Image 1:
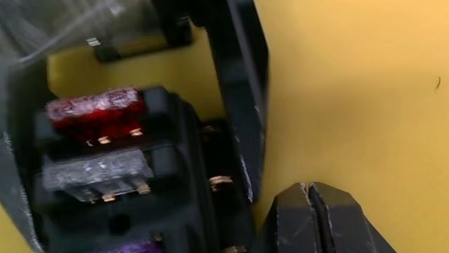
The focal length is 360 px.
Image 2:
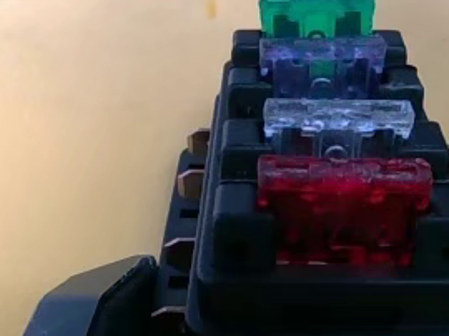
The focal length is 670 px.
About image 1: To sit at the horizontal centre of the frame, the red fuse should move right.
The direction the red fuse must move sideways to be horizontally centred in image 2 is left.
